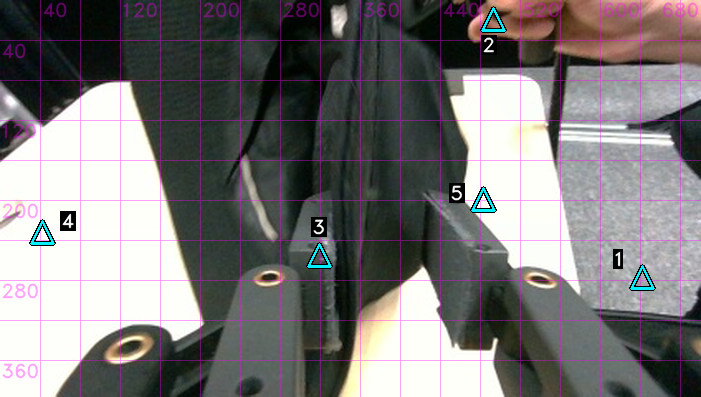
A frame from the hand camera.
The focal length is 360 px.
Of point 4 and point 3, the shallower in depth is point 3.
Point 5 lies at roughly twenty-eight centimetres from the camera.
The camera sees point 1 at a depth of ninety-one centimetres.
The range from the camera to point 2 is twenty-four centimetres.
